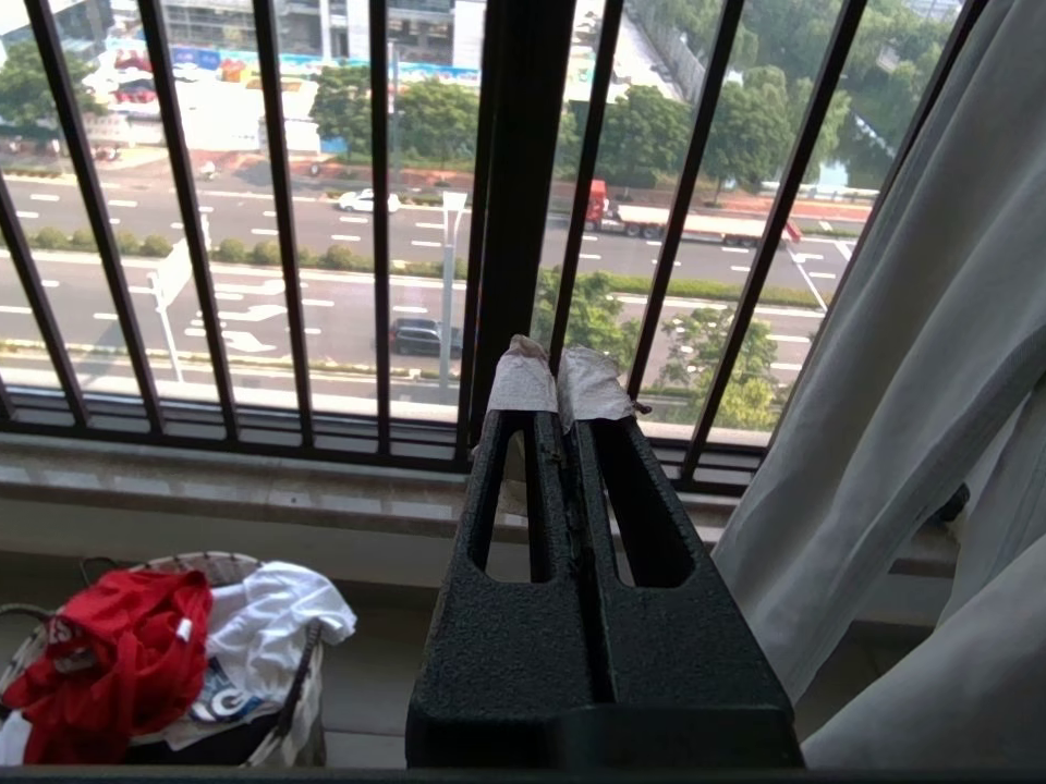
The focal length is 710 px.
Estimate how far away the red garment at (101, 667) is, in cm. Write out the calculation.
Actual size ~ 19.4 cm
Edge pixels: (29, 667), (204, 667)
Size in pixels = 204 - 29 = 175 px
Depth = focal length * actual size / size in pixels = 710 * 19.4 / 175 = 78.7 cm
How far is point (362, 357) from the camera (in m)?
1.109
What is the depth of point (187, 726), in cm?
81.0
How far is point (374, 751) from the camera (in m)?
1.122
